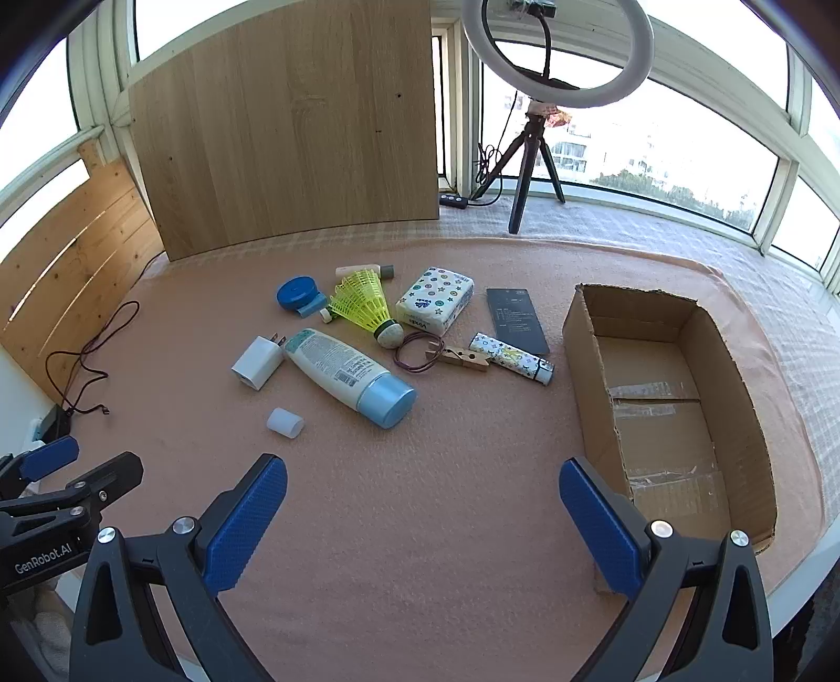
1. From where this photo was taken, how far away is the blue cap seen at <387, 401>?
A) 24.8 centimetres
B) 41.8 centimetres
A)
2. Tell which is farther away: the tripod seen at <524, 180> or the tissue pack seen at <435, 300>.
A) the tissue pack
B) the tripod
B)
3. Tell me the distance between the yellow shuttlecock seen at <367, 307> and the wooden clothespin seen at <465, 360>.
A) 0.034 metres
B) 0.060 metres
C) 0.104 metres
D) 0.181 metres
C)
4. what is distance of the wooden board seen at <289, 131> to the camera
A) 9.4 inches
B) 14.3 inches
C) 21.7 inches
B)
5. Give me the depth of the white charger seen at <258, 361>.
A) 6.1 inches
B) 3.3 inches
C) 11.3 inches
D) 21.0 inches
C)
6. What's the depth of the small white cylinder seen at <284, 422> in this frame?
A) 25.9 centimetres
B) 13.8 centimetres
A)
